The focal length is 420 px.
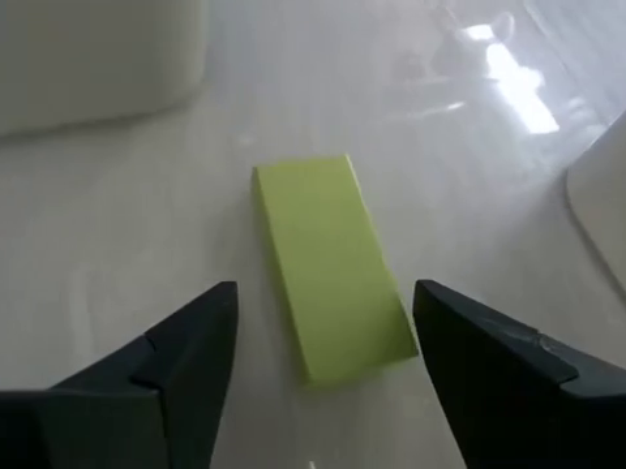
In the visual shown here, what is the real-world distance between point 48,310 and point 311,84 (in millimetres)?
120

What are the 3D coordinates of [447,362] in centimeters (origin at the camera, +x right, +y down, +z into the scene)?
(2.9, 2.8, 9.2)

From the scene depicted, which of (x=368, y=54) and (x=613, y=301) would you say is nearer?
(x=613, y=301)

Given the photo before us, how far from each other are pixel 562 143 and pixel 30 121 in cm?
19.2

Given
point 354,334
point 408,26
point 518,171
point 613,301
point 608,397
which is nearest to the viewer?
point 608,397

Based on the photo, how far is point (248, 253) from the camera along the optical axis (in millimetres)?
128

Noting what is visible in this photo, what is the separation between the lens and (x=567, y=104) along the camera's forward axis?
0.189 metres

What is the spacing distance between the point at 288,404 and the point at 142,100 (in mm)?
97

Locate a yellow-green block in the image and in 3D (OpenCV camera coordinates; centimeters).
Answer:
[330,266], at (0.4, 0.8, 11.0)

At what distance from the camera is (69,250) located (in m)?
0.118

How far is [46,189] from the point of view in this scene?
0.410 feet

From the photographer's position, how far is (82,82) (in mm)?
110

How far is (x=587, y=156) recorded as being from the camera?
14.8 centimetres

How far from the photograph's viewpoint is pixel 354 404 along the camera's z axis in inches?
4.50

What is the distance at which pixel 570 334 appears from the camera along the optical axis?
5.36 inches

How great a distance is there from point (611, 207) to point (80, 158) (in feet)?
0.564

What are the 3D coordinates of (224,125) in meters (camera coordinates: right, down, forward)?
(-0.031, -0.039, 0.149)

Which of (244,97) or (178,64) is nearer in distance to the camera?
(178,64)
